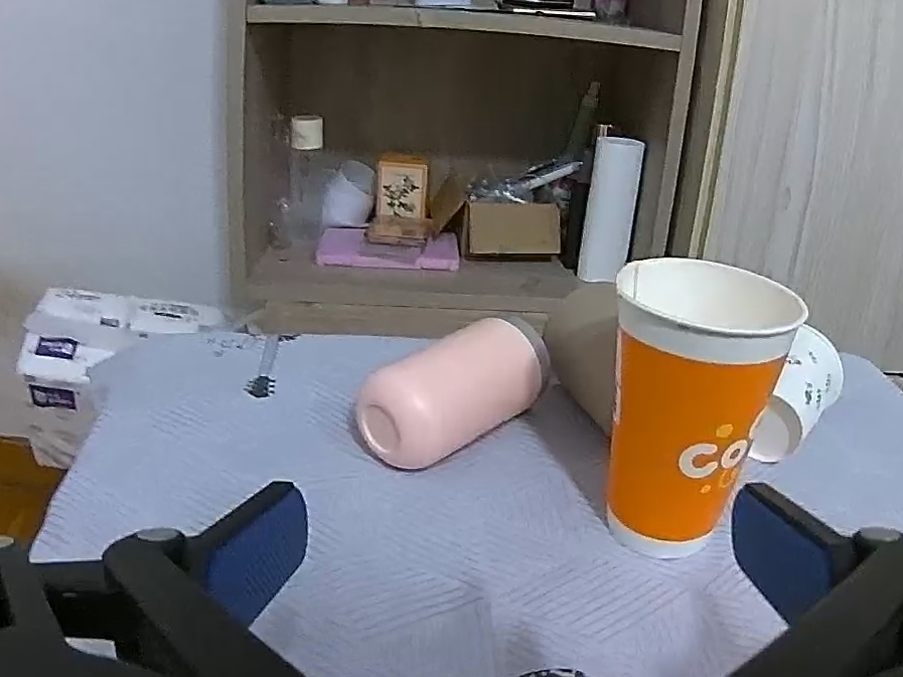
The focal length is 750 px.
1. will need to grip the pink tumbler at (432, 401), how wide is it
(in cm)
Roughly 5.8 centimeters.
2. Camera distance of the orange paper cup at (706, 334)? (in cm)
Somewhere near 30.0 centimeters.
3. Please compute the straight-line distance between the pink tumbler at (432, 401) and the wardrobe at (880, 148). (in cm)
Around 62.6 centimeters.
